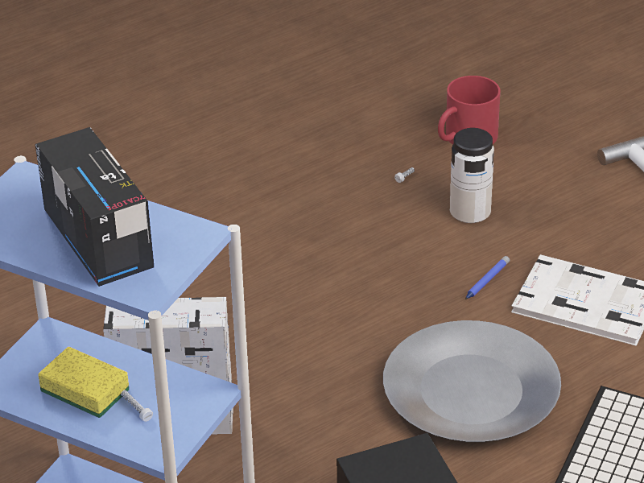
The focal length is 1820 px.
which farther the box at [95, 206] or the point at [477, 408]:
the point at [477, 408]
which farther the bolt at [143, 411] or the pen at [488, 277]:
the pen
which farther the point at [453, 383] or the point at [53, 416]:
the point at [453, 383]
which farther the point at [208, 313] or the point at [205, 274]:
the point at [205, 274]
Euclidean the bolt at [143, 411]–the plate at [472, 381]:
59 cm
